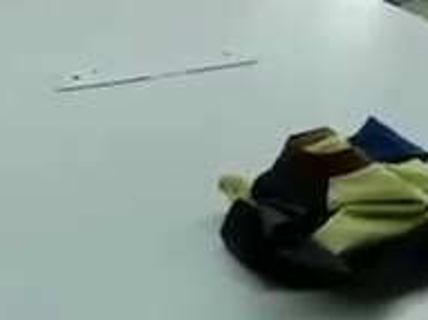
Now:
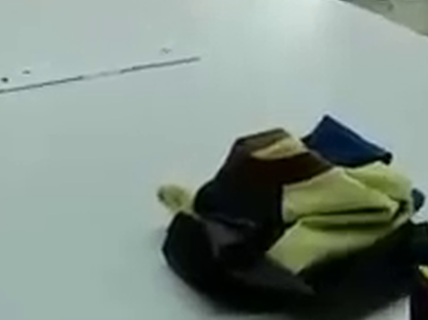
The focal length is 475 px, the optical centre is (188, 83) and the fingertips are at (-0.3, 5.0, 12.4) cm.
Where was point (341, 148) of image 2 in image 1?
[384, 147]
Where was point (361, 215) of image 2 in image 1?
[397, 206]
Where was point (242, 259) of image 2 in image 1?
[289, 239]
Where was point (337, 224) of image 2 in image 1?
[375, 213]
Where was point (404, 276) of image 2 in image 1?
out of view
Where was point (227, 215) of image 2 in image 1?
[281, 201]
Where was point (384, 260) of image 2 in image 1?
[416, 248]
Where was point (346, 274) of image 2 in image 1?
[381, 257]
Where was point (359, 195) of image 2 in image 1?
[396, 188]
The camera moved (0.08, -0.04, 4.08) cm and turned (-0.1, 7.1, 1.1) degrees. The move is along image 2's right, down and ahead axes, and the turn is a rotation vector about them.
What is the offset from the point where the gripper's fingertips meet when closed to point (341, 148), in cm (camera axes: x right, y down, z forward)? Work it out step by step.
Same point in image 1: (384, 147)
Lens distortion: too large to triangulate
Depth ≈ 34.5 cm
Right of the camera ≈ 11.6 cm
Down from the camera ≈ 5.0 cm
Offset = (right, down, depth) - fingertips = (11.6, 5.0, 34.5) - (-0.3, 5.0, 12.4) = (11.9, 0.0, 22.1) cm
Between the fingers? no
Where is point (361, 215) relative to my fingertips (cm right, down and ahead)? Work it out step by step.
Same point in image 1: (397, 206)
Lens distortion: too large to triangulate
Depth ≈ 27.4 cm
Right of the camera ≈ 10.8 cm
Down from the camera ≈ 8.3 cm
Offset = (right, down, depth) - fingertips = (10.8, 8.3, 27.4) - (-0.3, 5.0, 12.4) = (11.1, 3.3, 15.0) cm
Between the fingers? no
